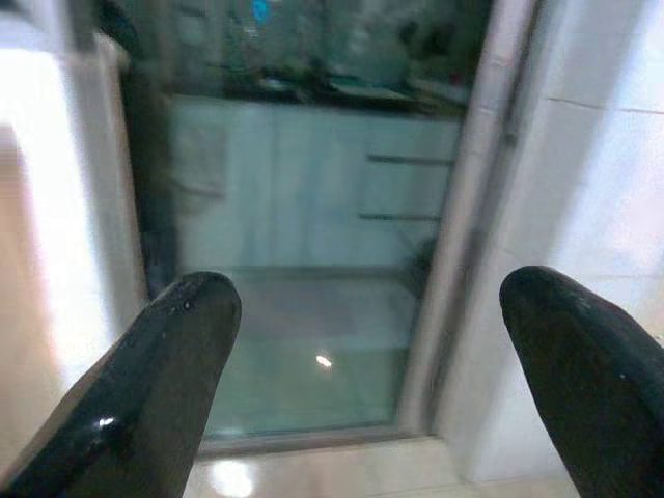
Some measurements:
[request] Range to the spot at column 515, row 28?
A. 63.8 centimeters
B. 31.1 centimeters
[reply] A
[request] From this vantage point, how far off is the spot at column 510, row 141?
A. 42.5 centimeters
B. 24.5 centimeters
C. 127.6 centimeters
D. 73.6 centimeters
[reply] D
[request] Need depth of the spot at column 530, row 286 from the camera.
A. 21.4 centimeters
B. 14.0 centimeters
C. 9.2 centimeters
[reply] C
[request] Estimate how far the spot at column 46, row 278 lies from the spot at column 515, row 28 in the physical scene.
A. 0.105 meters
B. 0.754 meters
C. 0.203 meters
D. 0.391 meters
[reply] B
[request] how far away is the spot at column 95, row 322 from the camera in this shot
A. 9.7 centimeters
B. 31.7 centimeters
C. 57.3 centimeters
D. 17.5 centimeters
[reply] C
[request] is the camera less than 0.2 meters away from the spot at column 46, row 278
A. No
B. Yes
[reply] A
